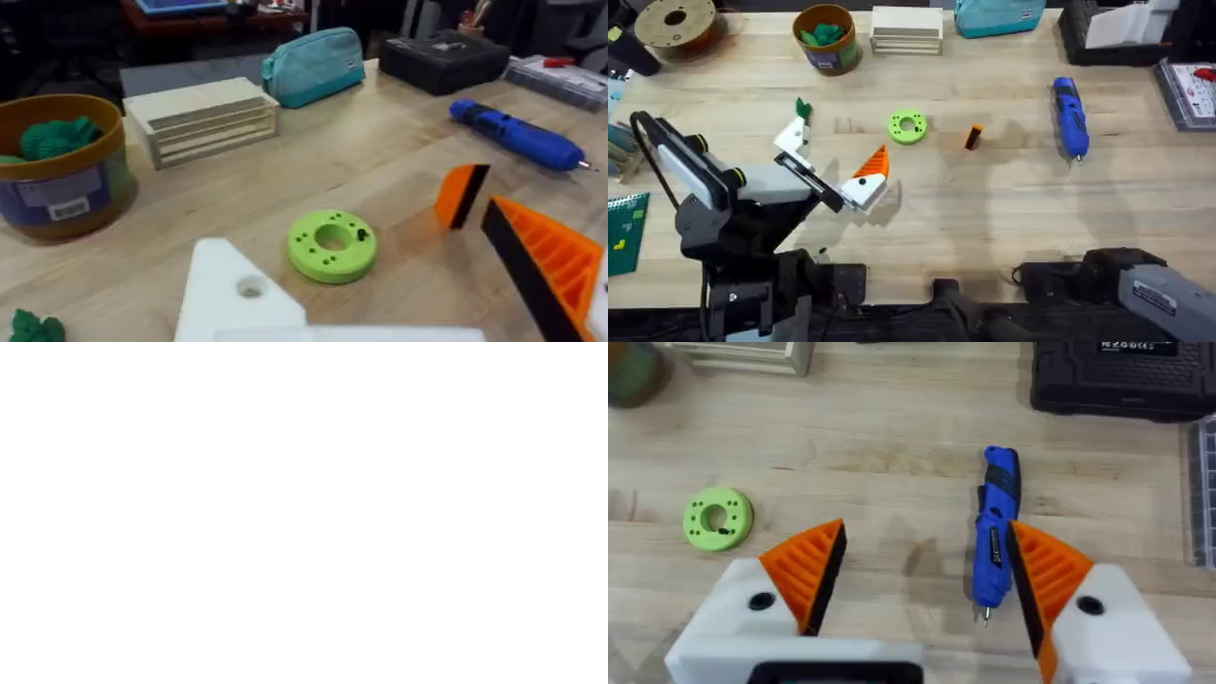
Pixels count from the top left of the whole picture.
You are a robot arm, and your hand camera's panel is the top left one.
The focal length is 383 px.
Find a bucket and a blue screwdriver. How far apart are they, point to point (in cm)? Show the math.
Bucket: pixel (46, 167), depth ≈ 32.2 cm
Blue screwdriver: pixel (514, 132), depth ≈ 55.8 cm
Gap in the image plane ≈ 52.7 cm
Depth gap = 55.8 − 32.2 = 23.6 cm
Straight-line distance = √(gap in the image plane² + depth gap²) = √(52.7² + 23.6²) = 57.7 cm
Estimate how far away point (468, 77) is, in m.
0.747
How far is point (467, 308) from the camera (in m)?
0.349
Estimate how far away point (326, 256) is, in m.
0.361
